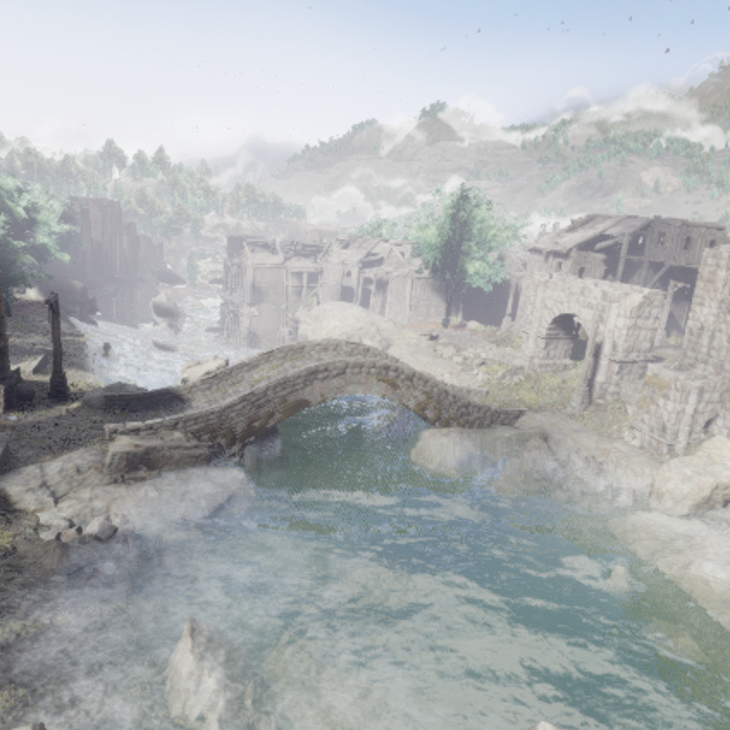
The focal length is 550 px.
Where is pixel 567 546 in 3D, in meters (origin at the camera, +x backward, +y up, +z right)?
(-19.12, -6.45, 7.20)

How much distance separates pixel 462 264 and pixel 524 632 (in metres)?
40.0

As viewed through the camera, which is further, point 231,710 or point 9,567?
point 9,567

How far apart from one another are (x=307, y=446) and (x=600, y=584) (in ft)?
48.4

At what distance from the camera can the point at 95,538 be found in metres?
15.6

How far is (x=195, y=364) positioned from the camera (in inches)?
1346

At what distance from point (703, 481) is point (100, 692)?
1991 cm

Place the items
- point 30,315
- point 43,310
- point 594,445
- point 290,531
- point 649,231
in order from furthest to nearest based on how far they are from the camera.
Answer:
point 43,310 → point 30,315 → point 649,231 → point 594,445 → point 290,531

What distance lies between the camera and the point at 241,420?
2284 cm

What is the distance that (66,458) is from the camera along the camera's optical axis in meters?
18.9

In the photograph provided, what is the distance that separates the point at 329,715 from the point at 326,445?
16.2 meters

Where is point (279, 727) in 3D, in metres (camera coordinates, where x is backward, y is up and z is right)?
(-11.35, -7.51, -1.74)

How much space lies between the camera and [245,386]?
24.9 meters

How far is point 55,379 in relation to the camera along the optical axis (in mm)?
25089

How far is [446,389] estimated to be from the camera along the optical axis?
26687mm

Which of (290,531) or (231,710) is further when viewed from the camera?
(290,531)

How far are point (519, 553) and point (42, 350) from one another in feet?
104

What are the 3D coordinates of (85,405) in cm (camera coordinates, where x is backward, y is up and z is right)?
(-2328, -171, -1153)

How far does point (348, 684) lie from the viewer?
1261 cm

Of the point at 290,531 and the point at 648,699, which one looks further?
the point at 290,531

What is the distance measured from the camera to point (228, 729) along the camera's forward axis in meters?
10.4

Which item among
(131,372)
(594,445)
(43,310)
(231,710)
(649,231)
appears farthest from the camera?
(43,310)

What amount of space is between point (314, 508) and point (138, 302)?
215 ft
